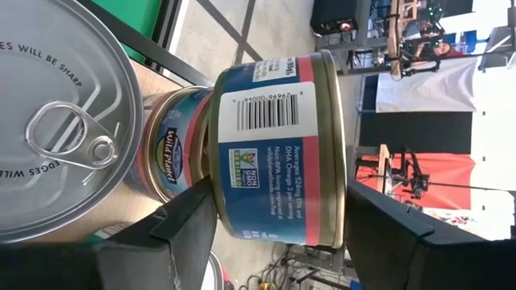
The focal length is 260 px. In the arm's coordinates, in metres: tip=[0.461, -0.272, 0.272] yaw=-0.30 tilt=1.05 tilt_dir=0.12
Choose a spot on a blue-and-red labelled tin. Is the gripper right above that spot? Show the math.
Blue-and-red labelled tin: pixel (276, 138)
Spot straight below the gripper: (168, 176)
Error right in the picture ≈ -0.020 m, after correcting for the viewing angle (in raw pixels, the point is right of the landing spot)
Error up in the picture ≈ 0.020 m
Picture right, in the arm's axes = (cos(yaw), sin(yaw)) = (cos(-0.30), sin(-0.30)) = (0.955, -0.296)
Picture up, in the arm's axes = (-sin(yaw), cos(yaw)) = (0.296, 0.955)
Move = error right * picture right + error up * picture up = -0.020 * (0.955, -0.296) + 0.020 * (0.296, 0.955) = (-0.013, 0.025) m
Target = tip + move = (0.461, -0.272) + (-0.013, 0.025) = (0.448, -0.247) m
Distance to move = sqrt((-0.013)^2 + 0.025^2) = 0.028 m
Lined up (within 0.02 m)? 0.028 >= 0.02, so no
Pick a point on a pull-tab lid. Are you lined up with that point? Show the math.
Pull-tab lid: pixel (70, 108)
Spot straight below the gripper: (168, 176)
Error right in the picture ≈ -0.054 m
Error up in the picture ≈ 0.032 m
Picture right, in the arm's axes = (cos(yaw), sin(yaw)) = (cos(-0.30), sin(-0.30)) = (0.955, -0.296)
Picture up, in the arm's axes = (-sin(yaw), cos(yaw)) = (0.296, 0.955)
Move = error right * picture right + error up * picture up = -0.054 * (0.955, -0.296) + 0.032 * (0.296, 0.955) = (-0.042, 0.047) m
Target = tip + move = (0.461, -0.272) + (-0.042, 0.047) = (0.419, -0.225) m
Distance to move = sqrt((-0.042)^2 + 0.047^2) = 0.063 m
Lined up (within 0.02 m)? 0.063 >= 0.02, so no
